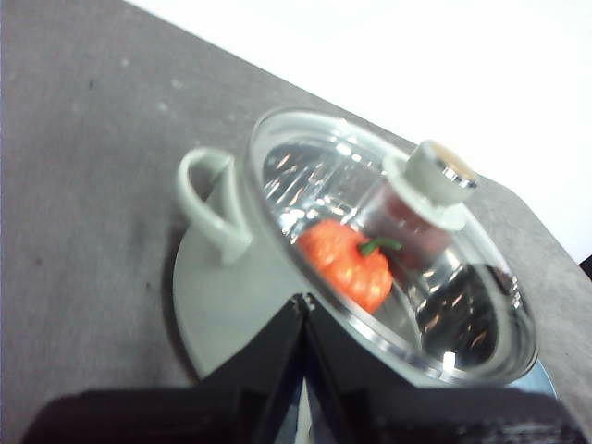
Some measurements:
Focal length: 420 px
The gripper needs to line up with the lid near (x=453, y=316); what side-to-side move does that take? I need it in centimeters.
Right: 12.7 cm.
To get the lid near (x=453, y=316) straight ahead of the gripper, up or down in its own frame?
Down.
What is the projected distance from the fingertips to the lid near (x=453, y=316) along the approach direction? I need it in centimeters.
19.0 cm.
